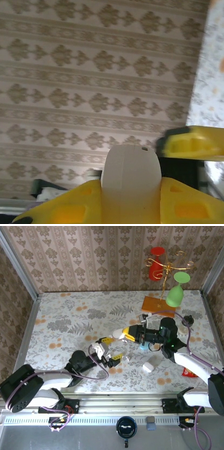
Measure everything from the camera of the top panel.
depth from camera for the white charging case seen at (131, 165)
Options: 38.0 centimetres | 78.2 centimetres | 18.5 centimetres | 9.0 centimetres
9.0 centimetres

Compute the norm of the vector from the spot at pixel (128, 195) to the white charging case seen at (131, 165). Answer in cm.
1.2 centimetres.

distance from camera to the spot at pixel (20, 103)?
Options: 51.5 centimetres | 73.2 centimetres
73.2 centimetres

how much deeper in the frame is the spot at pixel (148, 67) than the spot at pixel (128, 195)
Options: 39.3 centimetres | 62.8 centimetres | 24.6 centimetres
62.8 centimetres

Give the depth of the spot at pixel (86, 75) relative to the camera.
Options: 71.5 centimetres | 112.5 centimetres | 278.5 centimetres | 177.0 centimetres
71.5 centimetres

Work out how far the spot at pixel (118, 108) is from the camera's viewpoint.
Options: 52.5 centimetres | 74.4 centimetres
74.4 centimetres

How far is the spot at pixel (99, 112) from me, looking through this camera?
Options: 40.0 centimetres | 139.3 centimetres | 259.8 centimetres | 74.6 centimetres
74.6 centimetres

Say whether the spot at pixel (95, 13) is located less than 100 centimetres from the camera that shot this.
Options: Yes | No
Yes

